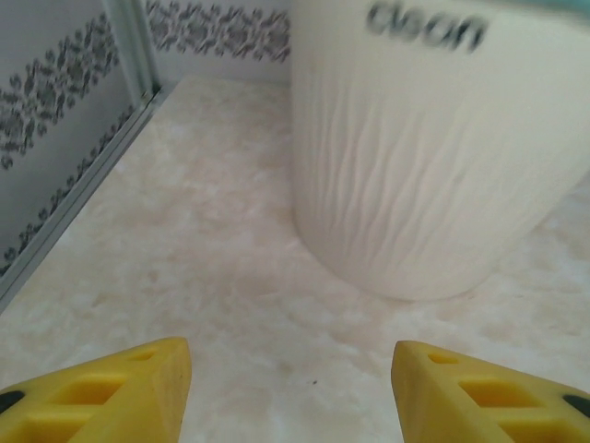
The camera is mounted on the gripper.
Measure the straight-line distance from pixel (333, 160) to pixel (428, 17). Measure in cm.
Looks like 10.6 cm.
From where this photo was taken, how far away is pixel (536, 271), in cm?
Close to 35.1 cm.
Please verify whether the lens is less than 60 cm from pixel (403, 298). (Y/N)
Y
